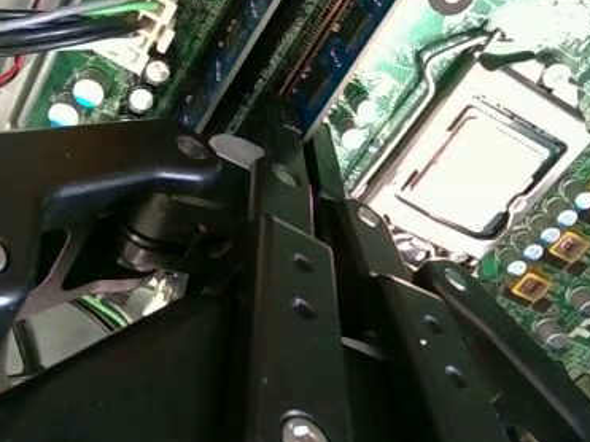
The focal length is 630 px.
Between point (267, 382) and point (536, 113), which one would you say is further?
point (536, 113)

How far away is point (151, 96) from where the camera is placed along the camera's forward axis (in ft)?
0.503

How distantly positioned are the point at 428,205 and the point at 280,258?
103 mm

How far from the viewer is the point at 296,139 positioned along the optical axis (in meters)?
0.148

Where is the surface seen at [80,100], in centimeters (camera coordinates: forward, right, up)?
(15.5, -5.5, 3.0)

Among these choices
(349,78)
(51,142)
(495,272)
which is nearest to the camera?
(51,142)

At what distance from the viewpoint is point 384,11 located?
0.143 meters

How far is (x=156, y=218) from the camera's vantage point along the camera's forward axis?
109 millimetres

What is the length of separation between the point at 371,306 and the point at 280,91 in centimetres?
8.1

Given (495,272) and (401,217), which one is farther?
(495,272)

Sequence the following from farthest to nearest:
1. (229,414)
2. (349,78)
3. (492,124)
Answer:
(492,124) → (349,78) → (229,414)

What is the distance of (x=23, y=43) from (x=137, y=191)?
0.117 ft

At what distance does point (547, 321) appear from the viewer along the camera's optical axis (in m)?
0.230

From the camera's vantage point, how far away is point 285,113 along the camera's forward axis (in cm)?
15.8

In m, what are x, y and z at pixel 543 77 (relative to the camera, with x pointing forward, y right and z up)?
(0.172, 0.066, 0.039)

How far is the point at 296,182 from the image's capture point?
5.09 inches

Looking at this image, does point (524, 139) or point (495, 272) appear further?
point (495, 272)

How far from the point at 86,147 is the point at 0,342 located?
0.123 feet

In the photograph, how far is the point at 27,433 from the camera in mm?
60

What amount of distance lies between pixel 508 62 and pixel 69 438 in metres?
0.146

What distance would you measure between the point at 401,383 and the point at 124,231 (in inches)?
2.08

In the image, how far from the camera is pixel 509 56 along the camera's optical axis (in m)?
0.169

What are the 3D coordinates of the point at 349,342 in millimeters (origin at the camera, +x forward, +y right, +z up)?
(100, 8, -19)
